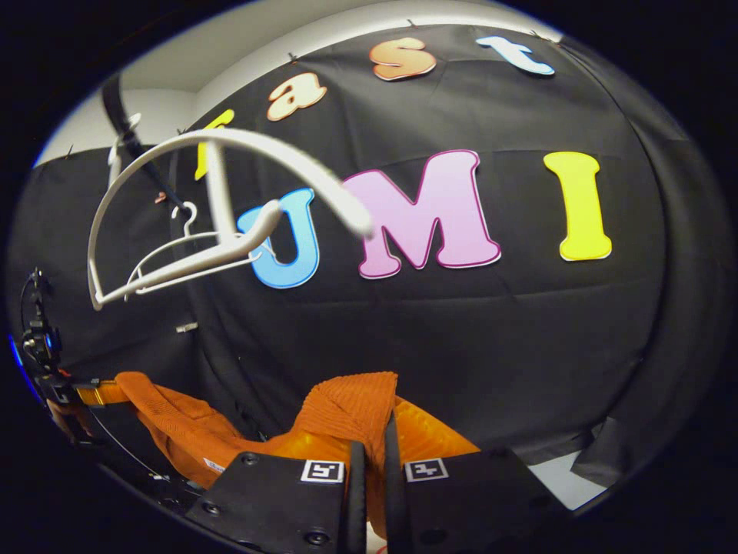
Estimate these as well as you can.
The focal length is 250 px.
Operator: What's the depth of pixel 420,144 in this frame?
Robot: approximately 50 centimeters
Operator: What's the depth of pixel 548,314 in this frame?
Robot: approximately 47 centimeters
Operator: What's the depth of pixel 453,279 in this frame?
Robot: approximately 55 centimeters
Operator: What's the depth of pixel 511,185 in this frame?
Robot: approximately 43 centimeters
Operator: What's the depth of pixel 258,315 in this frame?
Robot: approximately 82 centimeters
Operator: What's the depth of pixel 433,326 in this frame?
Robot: approximately 60 centimeters
